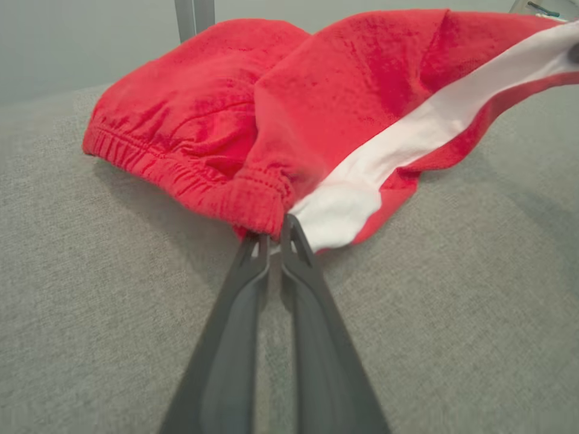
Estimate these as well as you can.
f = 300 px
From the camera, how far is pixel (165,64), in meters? ~0.194 m.
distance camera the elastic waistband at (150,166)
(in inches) ~5.7 in.
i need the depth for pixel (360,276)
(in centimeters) ~17.7 cm.
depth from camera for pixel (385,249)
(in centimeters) ~19.1 cm.
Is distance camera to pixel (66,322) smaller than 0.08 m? Nope.
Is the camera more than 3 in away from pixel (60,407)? Yep.
